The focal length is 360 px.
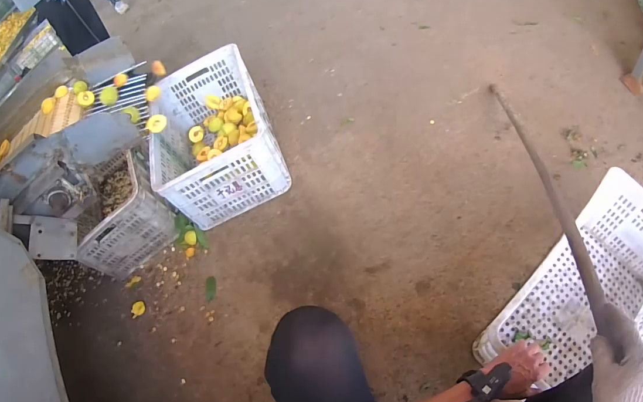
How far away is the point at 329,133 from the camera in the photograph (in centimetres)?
117.9

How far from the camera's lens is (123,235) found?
998 millimetres

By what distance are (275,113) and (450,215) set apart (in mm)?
725

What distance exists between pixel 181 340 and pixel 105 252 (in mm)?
373

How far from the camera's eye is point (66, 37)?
4.216 feet

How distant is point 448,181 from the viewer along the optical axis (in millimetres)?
999

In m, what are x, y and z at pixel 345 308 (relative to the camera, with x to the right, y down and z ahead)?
(0.059, 0.272, 0.888)

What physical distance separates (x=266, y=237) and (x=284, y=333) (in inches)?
25.36

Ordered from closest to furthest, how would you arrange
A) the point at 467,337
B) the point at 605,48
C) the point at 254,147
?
the point at 467,337
the point at 254,147
the point at 605,48

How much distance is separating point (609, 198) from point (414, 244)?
1.787 feet

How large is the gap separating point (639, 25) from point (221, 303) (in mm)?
2382

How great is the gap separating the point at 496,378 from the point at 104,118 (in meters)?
0.961

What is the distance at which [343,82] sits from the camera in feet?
4.276

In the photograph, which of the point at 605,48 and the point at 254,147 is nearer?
the point at 254,147

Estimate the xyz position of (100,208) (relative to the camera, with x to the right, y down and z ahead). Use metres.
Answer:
(-0.880, 0.014, 1.235)

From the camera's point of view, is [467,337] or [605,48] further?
[605,48]

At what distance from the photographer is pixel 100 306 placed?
1079 millimetres

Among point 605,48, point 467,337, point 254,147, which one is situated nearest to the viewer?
point 467,337

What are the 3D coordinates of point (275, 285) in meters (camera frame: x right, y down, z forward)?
(-0.131, 0.232, 0.977)

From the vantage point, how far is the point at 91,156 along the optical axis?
817 mm

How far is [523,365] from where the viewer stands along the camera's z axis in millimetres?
494

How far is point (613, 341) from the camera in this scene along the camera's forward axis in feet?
0.916
